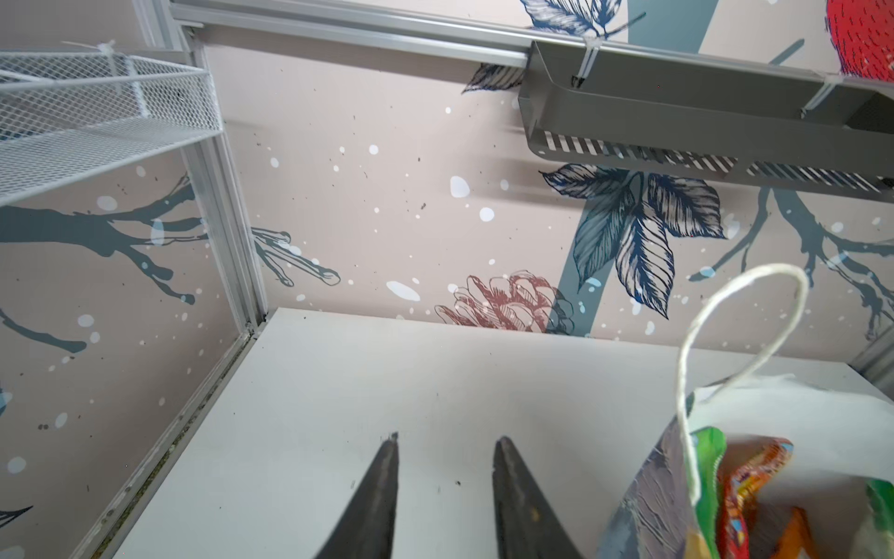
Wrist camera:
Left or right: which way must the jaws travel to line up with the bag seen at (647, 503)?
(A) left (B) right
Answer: B
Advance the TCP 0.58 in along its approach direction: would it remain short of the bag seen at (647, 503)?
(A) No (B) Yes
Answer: B
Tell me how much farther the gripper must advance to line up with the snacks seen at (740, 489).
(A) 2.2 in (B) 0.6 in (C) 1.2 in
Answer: A
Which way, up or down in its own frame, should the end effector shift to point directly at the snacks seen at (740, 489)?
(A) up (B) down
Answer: B
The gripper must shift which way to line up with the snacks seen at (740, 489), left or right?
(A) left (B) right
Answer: B
